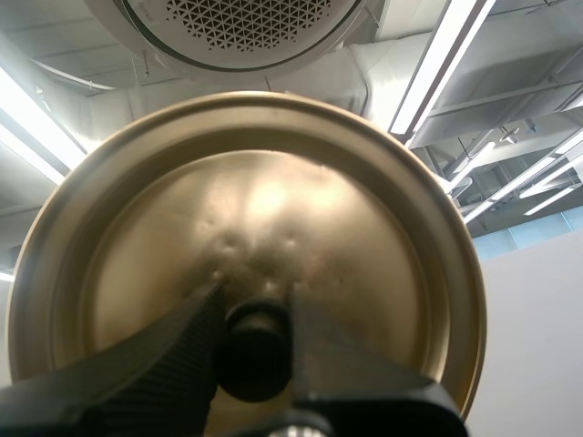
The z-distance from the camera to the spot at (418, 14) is 1990 millimeters.
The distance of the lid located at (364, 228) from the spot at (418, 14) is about 2276 millimeters.
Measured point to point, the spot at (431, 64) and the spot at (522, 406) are 1460 millimeters apart.
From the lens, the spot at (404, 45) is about 2092 millimeters away.
